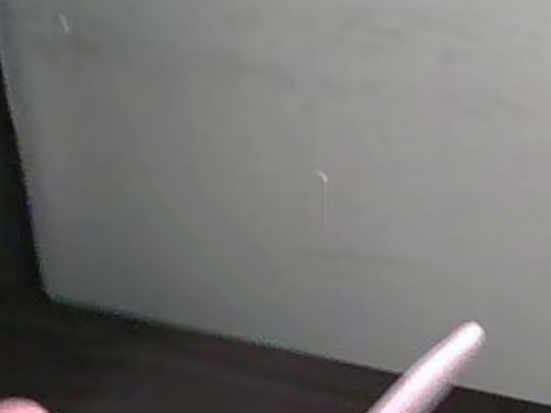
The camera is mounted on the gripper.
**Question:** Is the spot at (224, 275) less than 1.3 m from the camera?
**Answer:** yes

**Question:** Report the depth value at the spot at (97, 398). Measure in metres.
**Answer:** The depth is 0.49 m.

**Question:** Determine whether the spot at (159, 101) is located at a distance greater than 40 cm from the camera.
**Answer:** yes

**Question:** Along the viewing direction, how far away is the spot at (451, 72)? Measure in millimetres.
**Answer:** About 735 mm.

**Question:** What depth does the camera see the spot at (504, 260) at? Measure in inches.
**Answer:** I'd say 30 in.

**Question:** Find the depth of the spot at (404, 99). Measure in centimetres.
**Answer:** It's 77 cm away.

